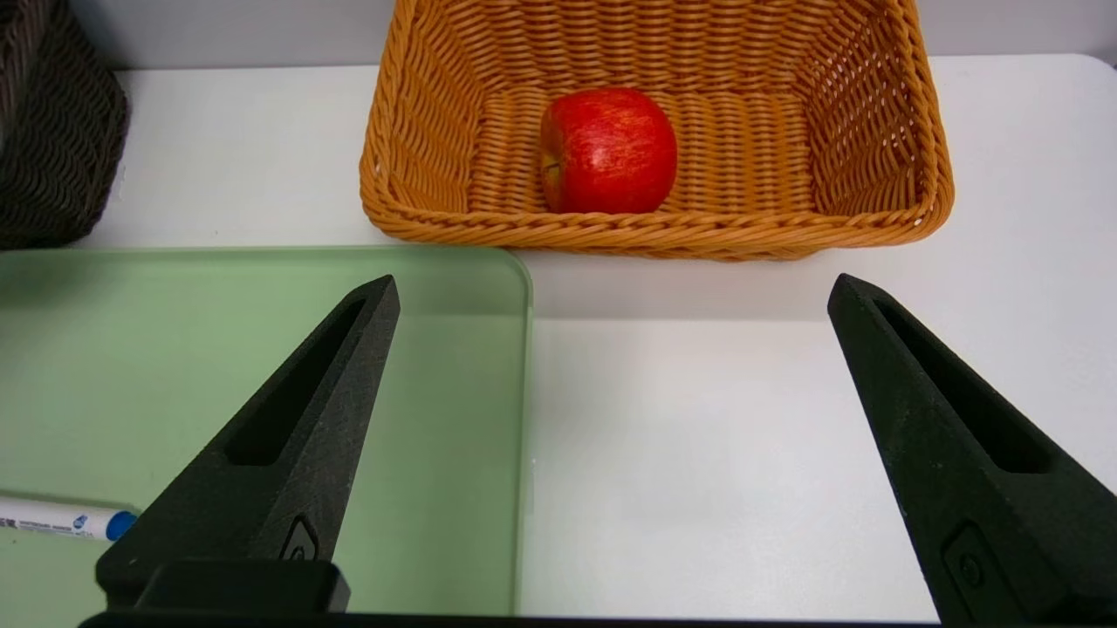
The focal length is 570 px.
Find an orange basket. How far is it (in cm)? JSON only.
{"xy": [419, 147], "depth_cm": 33.2}
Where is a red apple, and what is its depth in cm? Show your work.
Position in the image: (609, 150)
Endpoints: (540, 151), (677, 151)
Apparent span = 677 - 540 = 137 px
Actual span ≈ 7.6 cm
Depth = focal length · actual span / apparent span = 570 · 7.6 / 137 = 31.6 cm
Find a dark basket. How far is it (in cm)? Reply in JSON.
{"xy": [51, 130], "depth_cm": 34.7}
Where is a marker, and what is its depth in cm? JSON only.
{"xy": [66, 520], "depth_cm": 30.8}
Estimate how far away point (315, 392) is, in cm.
8.4
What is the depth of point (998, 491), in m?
0.068
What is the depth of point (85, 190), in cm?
37.7
